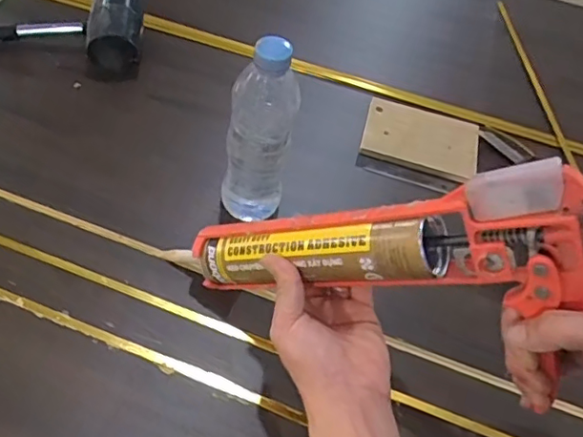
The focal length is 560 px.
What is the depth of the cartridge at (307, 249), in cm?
48.1
